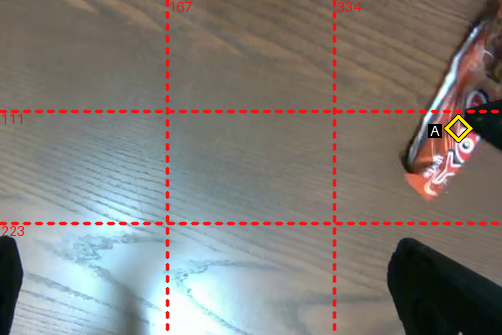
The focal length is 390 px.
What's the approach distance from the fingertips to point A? 23.5 cm.
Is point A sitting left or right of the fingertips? Right.
